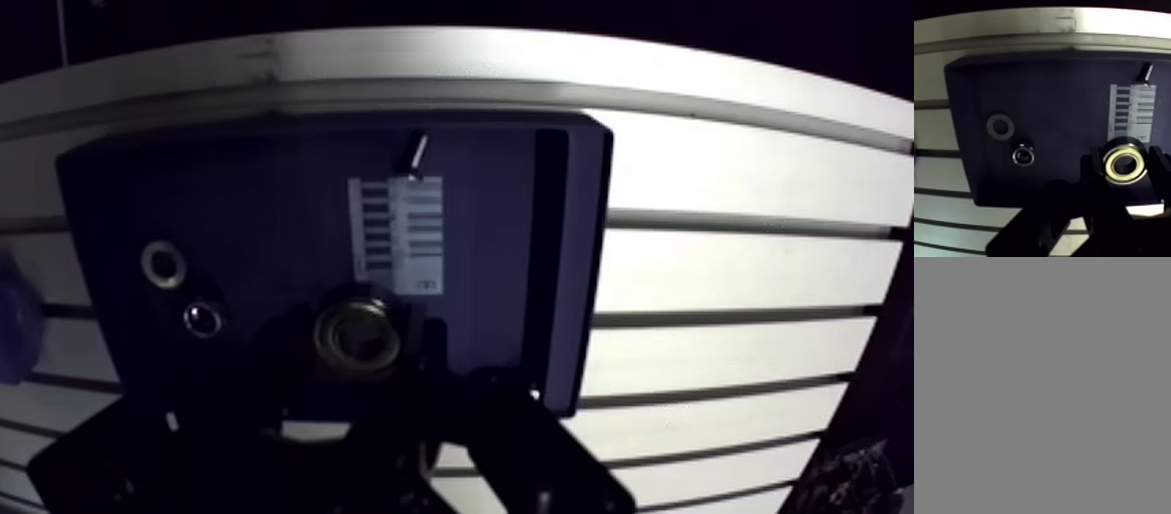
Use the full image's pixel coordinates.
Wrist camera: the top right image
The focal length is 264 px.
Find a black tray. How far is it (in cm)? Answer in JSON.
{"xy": [1057, 88], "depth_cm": 19.5}
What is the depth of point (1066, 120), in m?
0.206
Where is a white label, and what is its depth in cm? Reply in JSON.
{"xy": [1133, 112], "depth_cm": 20.4}
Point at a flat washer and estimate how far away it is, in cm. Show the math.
Pixel: (999, 126)
Opposite edges: (990, 116), (1010, 137)
Size in pixels = √((1010 − 990)² + (137 − 116)²) = 29 px
True size ≈ 2.3 cm
Depth = focal length × true size / size in pixels = 264 × 2.3 / 29 = 20.9 cm
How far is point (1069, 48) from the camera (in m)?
0.188
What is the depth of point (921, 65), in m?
0.186
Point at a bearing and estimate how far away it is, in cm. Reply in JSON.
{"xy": [1110, 164], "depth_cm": 17.6}
